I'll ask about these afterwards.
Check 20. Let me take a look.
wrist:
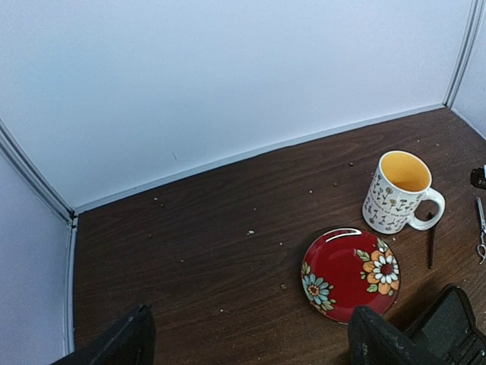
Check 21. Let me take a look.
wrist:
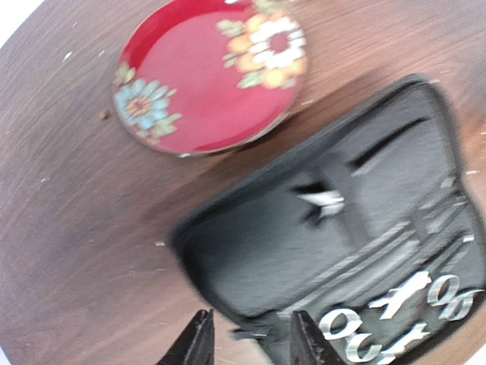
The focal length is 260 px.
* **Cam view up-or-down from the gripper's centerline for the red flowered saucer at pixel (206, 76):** Up.
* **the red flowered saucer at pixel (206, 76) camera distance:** 18.9 centimeters.
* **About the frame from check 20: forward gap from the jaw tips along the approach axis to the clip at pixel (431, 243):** 23.9 centimeters.
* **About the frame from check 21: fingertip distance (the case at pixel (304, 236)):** 7.9 centimeters.
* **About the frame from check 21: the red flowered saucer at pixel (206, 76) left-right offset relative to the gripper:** 3.8 centimeters to the left.
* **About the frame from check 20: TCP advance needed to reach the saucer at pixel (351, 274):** 21.2 centimeters.
